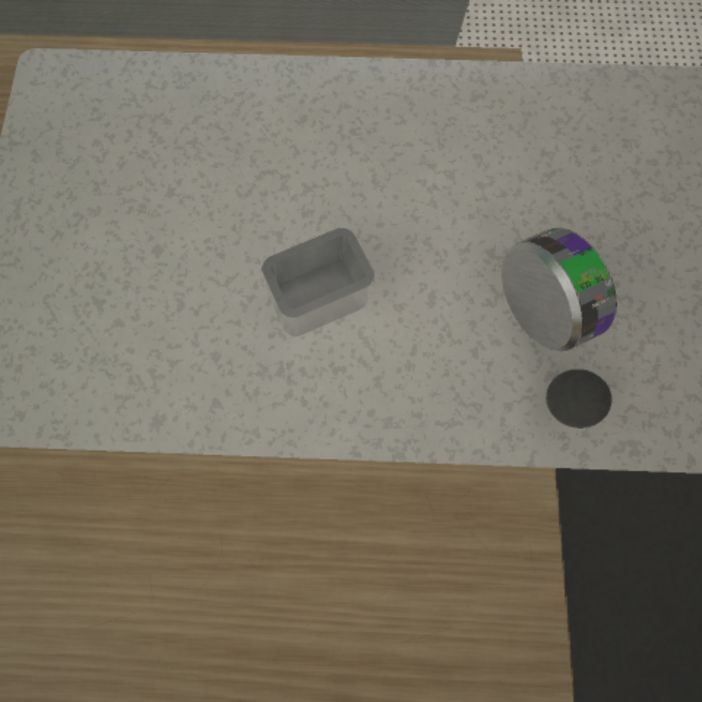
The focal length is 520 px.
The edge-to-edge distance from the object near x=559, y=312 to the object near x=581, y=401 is 1.5 centimeters.
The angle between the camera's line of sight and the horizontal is 74 degrees.
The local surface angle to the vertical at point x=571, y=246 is 67 degrees.
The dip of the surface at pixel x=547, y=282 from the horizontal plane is 90 degrees.
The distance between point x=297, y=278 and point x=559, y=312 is 19.4 centimeters.
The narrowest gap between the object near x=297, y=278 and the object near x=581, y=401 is 14.8 centimeters.
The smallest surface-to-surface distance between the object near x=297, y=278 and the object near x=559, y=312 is 10.0 centimeters.
